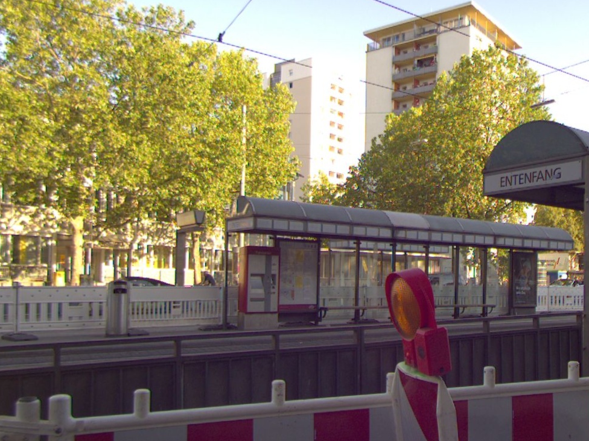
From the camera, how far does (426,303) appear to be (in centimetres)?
1842

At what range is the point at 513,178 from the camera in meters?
6.96

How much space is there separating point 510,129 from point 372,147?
4977 centimetres

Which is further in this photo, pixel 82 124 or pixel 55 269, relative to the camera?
pixel 55 269

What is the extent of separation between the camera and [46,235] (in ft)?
141

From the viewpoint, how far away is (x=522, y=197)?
7868mm

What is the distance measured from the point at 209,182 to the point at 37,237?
15.2 metres

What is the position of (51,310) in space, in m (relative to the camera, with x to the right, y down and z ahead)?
(-5.06, 1.87, 13.27)

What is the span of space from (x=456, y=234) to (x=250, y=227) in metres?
5.87

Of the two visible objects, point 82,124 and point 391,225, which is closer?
point 391,225

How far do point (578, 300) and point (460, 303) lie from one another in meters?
13.0

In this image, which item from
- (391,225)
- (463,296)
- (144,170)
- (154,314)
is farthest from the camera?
(144,170)

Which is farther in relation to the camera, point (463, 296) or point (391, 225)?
point (463, 296)

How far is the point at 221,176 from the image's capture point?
37417mm

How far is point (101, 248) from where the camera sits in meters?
46.0

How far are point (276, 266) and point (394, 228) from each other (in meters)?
3.27

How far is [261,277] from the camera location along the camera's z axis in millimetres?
14694

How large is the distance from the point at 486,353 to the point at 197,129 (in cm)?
3402

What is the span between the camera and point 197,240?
2112 inches

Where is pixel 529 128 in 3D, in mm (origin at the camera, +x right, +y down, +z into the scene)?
(2782, -1055, 6809)

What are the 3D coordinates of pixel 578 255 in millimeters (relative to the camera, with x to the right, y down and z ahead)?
(3065, 358, 6072)

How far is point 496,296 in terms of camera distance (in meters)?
20.1

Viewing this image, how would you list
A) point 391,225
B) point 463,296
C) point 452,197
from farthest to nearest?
1. point 452,197
2. point 463,296
3. point 391,225
